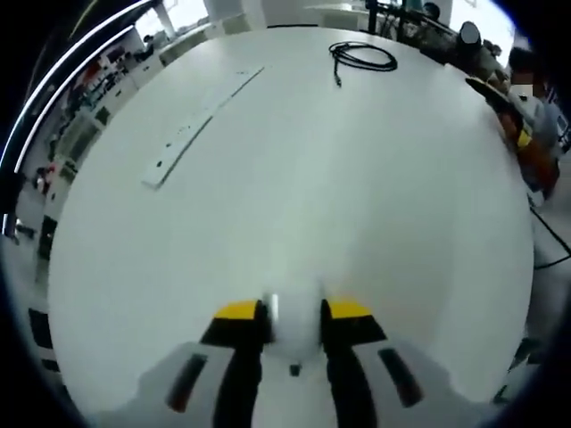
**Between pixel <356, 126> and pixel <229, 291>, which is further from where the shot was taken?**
Pixel <356, 126>

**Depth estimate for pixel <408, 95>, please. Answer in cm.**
21.8 centimeters

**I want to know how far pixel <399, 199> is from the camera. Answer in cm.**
15.6 centimeters

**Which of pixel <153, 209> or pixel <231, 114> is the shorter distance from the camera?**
Pixel <153, 209>

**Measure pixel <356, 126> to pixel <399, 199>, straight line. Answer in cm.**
10.2 centimeters

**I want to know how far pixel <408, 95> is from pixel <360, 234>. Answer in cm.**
26.1 centimeters

